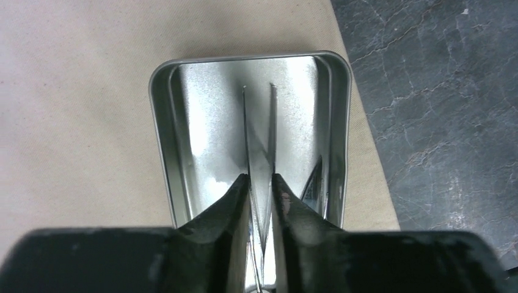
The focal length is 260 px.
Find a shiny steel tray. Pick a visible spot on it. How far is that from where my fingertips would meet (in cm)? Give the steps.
Where the fingertips would meet: at (259, 180), depth: about 14.9 cm
Shiny steel tray: at (200, 88), depth: about 13.9 cm
Forward = object depth - fingertip depth = 13.9 - 14.9 = -1.0 cm
Right of the fingertips: about -3.1 cm
Down from the fingertips: about -5.0 cm
Total distance = sqrt(forward^2 + right^2 + down^2) = sqrt((-1.0)^2 + (-3.1)^2 + (-5.0)^2) = 6.0 cm
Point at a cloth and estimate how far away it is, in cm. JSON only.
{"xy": [85, 48], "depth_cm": 12.9}
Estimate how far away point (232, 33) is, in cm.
13.0
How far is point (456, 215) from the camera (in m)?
0.18
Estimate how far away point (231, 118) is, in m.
0.15
